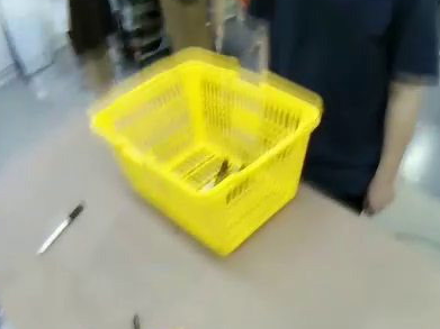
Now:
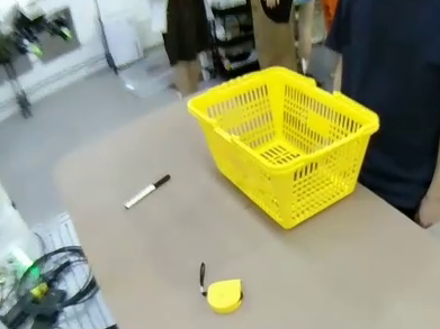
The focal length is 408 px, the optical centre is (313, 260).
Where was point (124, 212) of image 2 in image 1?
[38, 260]
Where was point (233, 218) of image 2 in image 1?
[161, 249]
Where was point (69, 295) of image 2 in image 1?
out of view
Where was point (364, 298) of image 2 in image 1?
[329, 328]
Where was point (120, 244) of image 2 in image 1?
[41, 300]
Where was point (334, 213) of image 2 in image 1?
[278, 226]
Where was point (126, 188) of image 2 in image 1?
[38, 227]
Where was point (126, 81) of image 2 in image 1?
[38, 88]
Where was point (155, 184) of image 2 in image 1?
[70, 216]
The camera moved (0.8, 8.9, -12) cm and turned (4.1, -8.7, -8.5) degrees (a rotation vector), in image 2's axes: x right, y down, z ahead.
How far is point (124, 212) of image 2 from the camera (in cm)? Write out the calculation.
Same point in image 1: (38, 260)
Lens distortion: too large to triangulate
Estimated depth ≈ 87.5 cm
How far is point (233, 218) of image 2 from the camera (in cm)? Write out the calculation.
Same point in image 1: (161, 249)
Lens distortion: too large to triangulate
Estimated depth ≈ 84.6 cm
